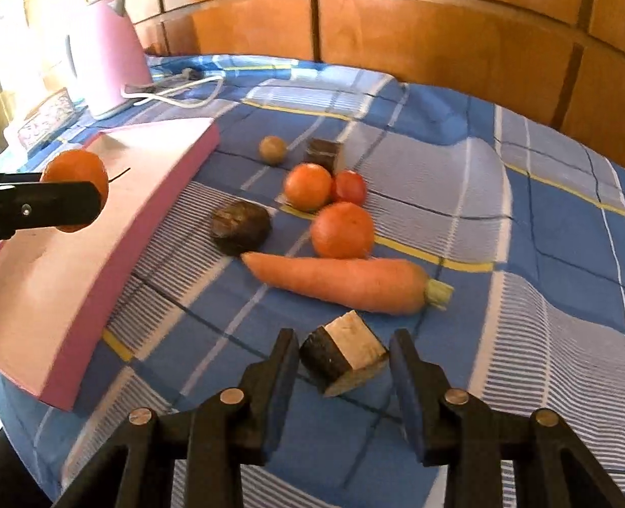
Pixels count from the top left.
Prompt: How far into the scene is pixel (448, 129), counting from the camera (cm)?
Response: 29.4 centimetres.

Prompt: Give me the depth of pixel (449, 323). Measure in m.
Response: Estimated at 0.161 metres.

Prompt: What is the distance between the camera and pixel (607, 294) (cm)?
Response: That's 15.8 centimetres.

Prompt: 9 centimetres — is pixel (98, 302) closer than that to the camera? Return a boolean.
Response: False

